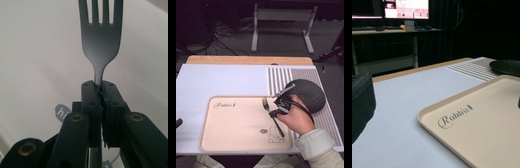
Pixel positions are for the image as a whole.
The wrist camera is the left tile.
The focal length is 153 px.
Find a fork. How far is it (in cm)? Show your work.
Location: (101, 38)
Edge pixels: (82, 42), (120, 42)
Span in pixels = 120 − 82 = 38 px
Actual span ≈ 2.4 cm
Depth = focal length × actual span / span in pixels = 153 × 2.4 / 38 = 9.7 cm
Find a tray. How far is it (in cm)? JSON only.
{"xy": [6, 70], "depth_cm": 21.5}
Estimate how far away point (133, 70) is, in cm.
17.8
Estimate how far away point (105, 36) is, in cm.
9.8
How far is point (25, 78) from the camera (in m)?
0.21
